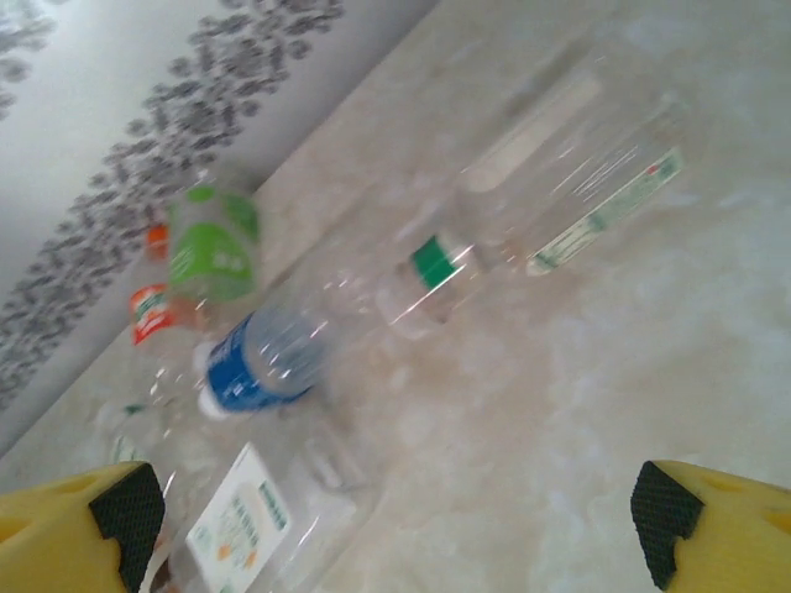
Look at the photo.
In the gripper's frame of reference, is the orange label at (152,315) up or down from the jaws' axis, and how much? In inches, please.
4.0 inches down
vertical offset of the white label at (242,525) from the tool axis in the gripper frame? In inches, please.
6.7 inches down
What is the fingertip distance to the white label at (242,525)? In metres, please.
0.233 metres
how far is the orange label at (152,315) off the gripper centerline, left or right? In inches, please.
7.5 inches to the left
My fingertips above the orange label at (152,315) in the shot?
no
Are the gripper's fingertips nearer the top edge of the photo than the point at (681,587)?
yes
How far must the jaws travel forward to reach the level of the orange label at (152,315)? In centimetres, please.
26.9 centimetres
